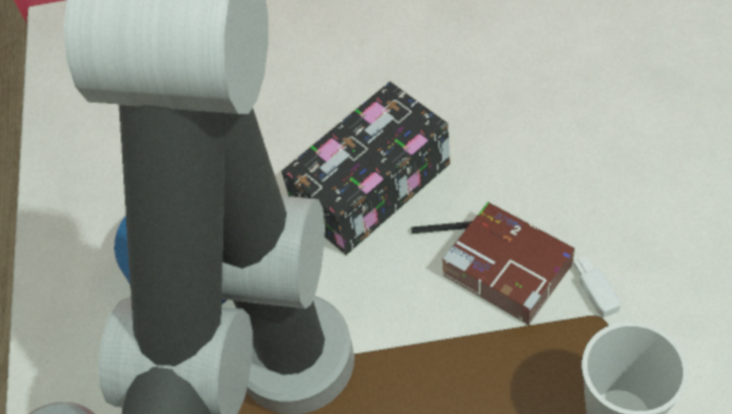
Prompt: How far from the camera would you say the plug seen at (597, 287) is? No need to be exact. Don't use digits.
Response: eighty-two centimetres

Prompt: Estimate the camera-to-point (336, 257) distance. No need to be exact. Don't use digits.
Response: eighty-eight centimetres

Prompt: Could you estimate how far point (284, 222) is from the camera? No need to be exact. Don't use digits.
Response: sixty-four centimetres

